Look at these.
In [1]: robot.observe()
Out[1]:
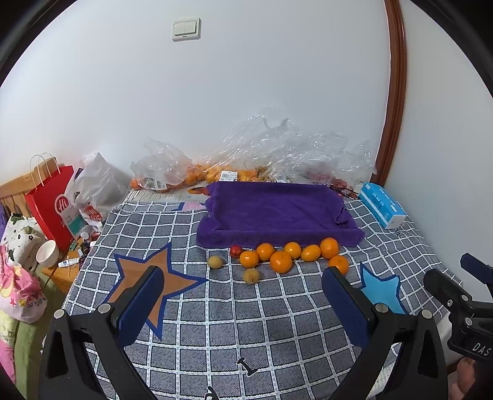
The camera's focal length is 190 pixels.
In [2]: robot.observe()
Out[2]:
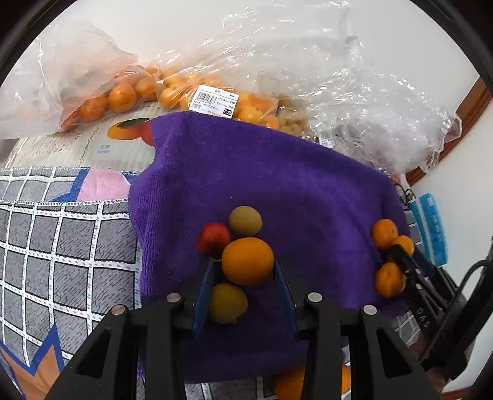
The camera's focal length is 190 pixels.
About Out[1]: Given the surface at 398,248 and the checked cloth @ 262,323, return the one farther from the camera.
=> the surface at 398,248
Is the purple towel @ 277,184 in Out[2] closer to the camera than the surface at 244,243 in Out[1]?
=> yes
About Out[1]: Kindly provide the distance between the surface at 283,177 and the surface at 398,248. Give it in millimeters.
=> 390 millimeters
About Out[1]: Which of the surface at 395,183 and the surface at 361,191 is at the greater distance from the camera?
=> the surface at 395,183
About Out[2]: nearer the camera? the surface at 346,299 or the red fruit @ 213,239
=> the red fruit @ 213,239
